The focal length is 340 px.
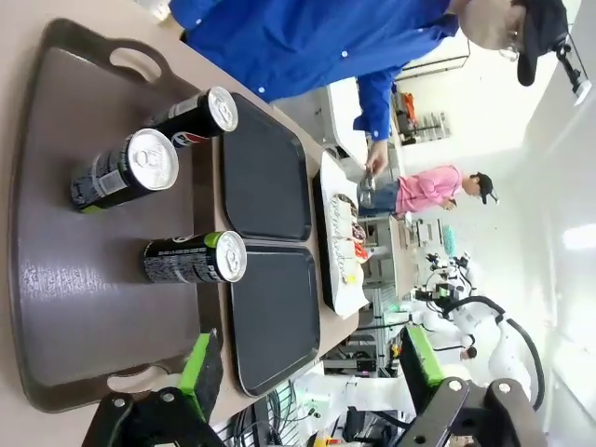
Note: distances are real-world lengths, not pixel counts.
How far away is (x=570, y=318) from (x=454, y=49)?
3968 mm

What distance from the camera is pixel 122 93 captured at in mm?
339

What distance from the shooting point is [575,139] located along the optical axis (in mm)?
2745

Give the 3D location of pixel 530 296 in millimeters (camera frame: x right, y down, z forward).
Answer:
(2908, 718, 3621)

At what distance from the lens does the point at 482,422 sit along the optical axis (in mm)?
82

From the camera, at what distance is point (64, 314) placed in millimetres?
258

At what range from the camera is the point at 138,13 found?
13.90 inches

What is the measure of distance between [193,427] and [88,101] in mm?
360

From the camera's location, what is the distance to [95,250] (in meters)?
0.300

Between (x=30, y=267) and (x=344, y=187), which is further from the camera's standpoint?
(x=344, y=187)

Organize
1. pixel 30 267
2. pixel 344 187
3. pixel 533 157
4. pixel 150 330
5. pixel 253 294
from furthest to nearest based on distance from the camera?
pixel 533 157 → pixel 344 187 → pixel 253 294 → pixel 150 330 → pixel 30 267

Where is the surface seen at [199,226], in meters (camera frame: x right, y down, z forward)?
(-0.145, -0.020, 0.451)

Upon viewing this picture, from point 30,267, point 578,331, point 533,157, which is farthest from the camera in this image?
point 533,157

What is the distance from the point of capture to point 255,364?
1.794ft

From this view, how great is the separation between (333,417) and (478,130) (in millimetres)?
4334

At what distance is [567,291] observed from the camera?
2.921 metres

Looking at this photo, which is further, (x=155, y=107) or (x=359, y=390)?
(x=359, y=390)

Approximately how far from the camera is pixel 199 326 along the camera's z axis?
436mm

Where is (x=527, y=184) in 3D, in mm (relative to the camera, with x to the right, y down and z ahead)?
(2924, -735, 3704)

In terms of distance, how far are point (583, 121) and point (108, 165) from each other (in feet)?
13.463

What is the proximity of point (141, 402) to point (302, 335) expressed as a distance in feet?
2.193

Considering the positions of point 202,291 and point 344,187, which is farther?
point 344,187

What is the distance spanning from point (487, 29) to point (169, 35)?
60.7cm
